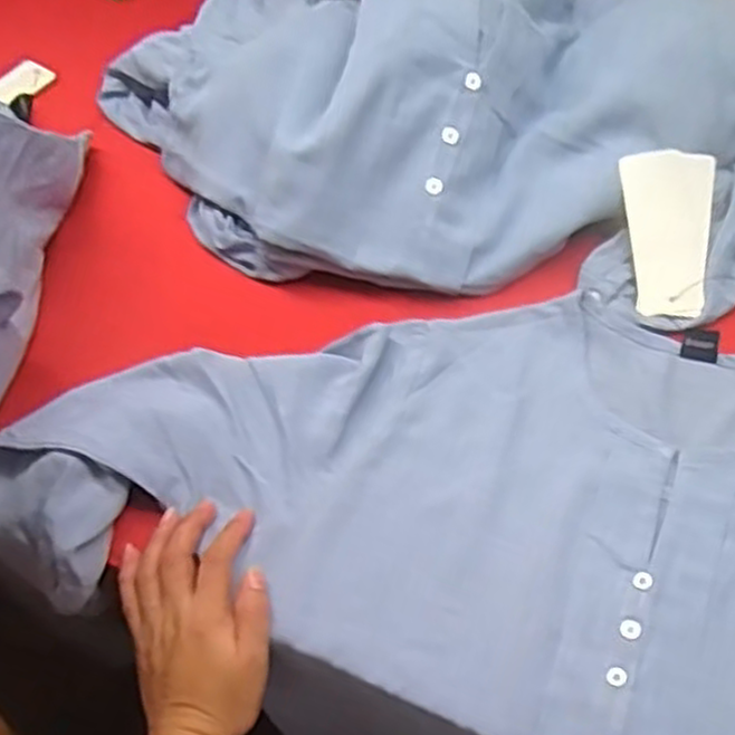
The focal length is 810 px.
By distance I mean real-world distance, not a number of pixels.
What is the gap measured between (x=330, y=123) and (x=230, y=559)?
31.2cm

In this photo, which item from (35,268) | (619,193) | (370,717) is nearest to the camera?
(619,193)

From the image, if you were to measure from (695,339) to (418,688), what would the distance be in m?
0.305

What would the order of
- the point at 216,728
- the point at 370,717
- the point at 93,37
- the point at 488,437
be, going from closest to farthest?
the point at 216,728 → the point at 488,437 → the point at 370,717 → the point at 93,37

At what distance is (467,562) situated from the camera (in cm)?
48.5

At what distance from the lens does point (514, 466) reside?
1.699ft

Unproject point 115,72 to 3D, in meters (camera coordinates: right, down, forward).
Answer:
(-0.213, -0.251, 0.787)

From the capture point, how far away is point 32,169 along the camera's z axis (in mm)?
660

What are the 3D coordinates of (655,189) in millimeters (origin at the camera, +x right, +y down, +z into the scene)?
(211, -127, 591)

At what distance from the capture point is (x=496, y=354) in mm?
573

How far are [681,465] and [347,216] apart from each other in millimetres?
292

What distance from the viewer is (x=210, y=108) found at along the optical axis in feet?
2.244

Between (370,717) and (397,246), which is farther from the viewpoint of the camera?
(370,717)

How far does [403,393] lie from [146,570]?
0.663ft

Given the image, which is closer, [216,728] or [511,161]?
[216,728]

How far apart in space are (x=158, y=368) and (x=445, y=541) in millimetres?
242

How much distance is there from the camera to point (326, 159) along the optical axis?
23.82 inches

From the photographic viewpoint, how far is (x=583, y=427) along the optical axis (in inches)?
20.72

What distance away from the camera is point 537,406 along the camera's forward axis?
540 mm

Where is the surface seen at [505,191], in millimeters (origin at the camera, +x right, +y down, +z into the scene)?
(106, -129, 623)

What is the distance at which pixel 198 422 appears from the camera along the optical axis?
56.5 cm

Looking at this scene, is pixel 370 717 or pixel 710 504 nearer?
pixel 710 504

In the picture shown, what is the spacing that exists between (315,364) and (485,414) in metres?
0.125
